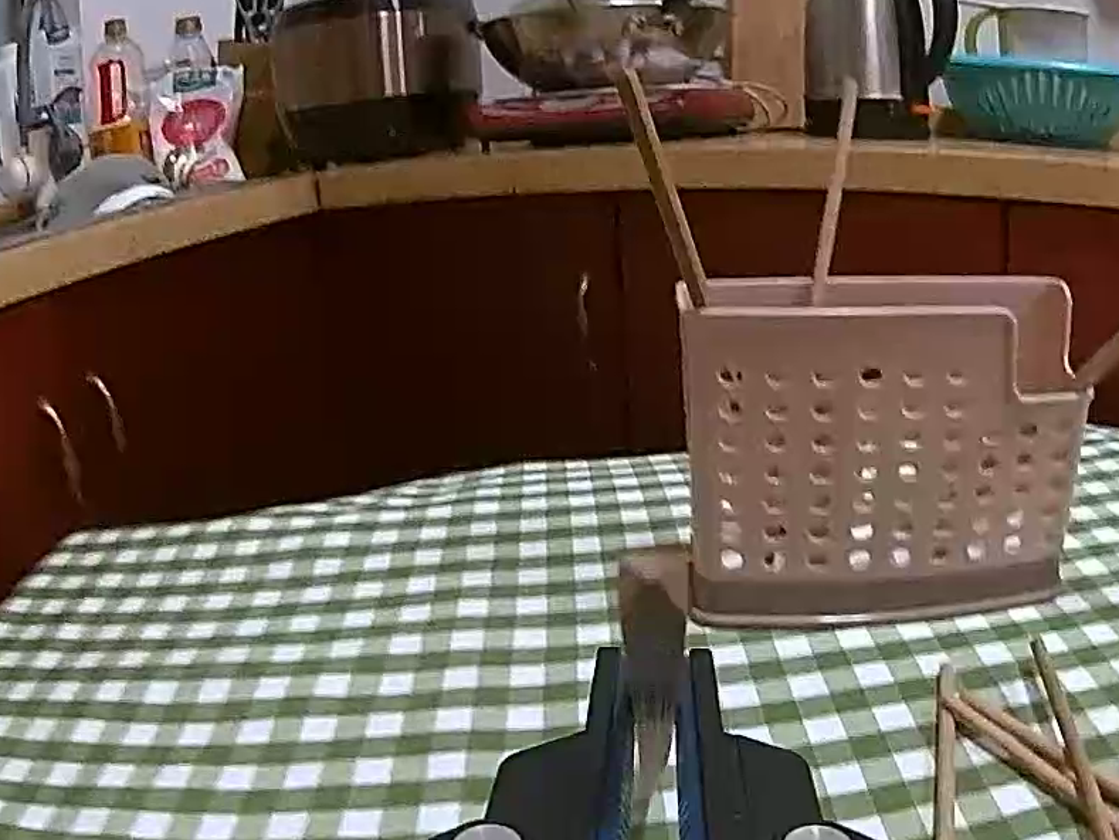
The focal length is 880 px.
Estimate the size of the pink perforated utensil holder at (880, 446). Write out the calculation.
True span ≈ 15.8 cm
Opposite edges: (879, 277), (897, 618)
Span in pixels = √((897 - 879)² + (618 - 277)²) = 341 px
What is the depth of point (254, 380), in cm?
84.0
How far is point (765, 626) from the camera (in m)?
0.39
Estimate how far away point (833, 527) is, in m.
0.37
